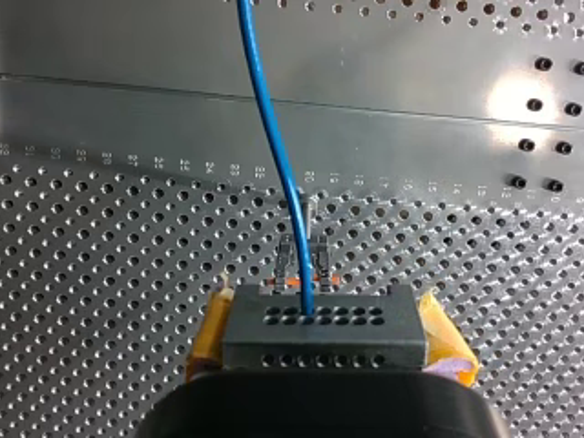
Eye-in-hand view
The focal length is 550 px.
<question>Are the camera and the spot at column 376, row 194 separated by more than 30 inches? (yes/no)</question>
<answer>No</answer>
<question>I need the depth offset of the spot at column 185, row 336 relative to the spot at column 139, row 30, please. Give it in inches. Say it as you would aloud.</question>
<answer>Three inches</answer>
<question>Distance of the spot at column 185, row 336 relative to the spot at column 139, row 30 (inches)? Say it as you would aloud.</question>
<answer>Ten inches</answer>
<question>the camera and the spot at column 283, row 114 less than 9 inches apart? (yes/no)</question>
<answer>No</answer>
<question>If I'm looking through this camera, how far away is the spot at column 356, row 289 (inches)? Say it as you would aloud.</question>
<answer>Nineteen inches</answer>
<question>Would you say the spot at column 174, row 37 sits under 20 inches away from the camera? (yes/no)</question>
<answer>Yes</answer>
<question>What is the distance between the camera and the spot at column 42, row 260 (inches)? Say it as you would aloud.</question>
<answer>Eighteen inches</answer>
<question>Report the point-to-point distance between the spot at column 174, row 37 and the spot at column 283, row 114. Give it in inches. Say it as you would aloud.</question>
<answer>Four inches</answer>
